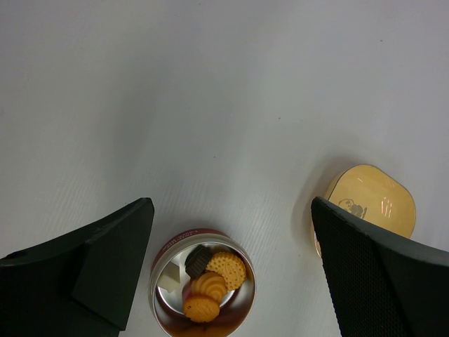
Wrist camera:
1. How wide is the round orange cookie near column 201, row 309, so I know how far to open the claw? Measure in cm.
3.9
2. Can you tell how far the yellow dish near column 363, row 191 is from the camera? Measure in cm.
38.5
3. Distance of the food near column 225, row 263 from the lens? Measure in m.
0.308
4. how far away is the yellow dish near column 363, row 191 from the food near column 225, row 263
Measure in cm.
22.2
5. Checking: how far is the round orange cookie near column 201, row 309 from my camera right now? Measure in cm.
29.8
